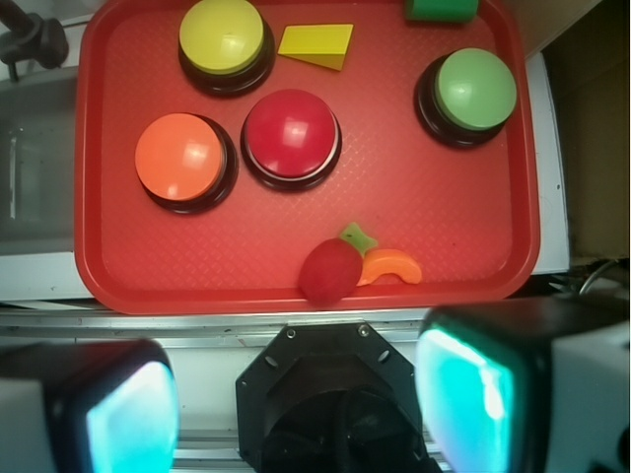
Query: Report the depth value at the red button at (292, 133). Answer in cm.
Result: 26.0 cm
Query: How far would I have to move to get from the green button at (475, 89) to the red tray at (108, 246) in a straight line in cm?
Result: 34.5 cm
Query: I'd like the distance from the camera to the red tray at (108, 246). Answer in cm.
Result: 28.5 cm
Query: How far away from the viewer does the green button at (475, 89) sit in cm?
Result: 26.1 cm
